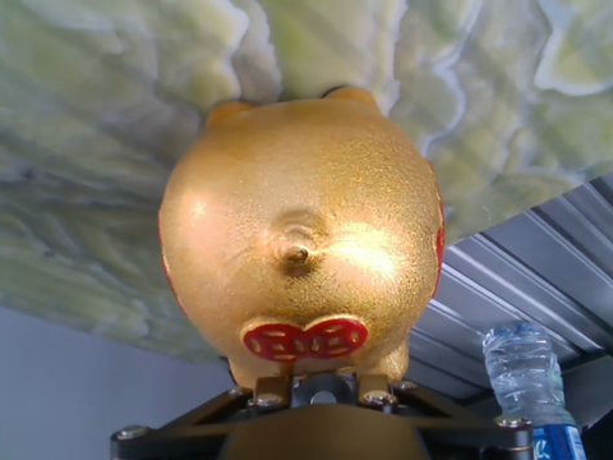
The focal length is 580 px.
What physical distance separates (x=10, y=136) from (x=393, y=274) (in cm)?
21.6

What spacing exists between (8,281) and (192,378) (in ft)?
0.98

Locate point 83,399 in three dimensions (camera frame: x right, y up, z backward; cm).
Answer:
(-23.0, -17.5, -61.2)

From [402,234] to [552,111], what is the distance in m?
0.13

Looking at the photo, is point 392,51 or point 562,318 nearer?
point 392,51

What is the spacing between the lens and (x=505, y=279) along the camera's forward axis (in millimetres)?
444

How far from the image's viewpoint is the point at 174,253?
24.1cm

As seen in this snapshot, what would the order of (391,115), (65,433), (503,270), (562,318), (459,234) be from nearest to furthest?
(391,115), (459,234), (503,270), (562,318), (65,433)

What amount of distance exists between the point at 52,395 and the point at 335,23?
1.631ft

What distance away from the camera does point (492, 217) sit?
0.37 metres

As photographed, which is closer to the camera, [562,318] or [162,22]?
[162,22]

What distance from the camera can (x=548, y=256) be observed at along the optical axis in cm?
41.7

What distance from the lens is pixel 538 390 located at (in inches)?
18.40

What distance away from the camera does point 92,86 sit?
28.2 cm

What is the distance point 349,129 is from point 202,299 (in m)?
0.09

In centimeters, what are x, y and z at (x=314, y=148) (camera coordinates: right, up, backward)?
(0.3, 3.1, -22.1)

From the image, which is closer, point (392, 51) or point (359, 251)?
point (359, 251)

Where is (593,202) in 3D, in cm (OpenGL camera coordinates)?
(18.5, 1.8, -36.6)

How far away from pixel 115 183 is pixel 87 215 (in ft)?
0.13

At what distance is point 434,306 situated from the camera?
48.0 cm

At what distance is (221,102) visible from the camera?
29.0 centimetres

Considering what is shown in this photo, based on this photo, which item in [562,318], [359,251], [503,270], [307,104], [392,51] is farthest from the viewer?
[562,318]

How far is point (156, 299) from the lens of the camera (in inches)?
17.96
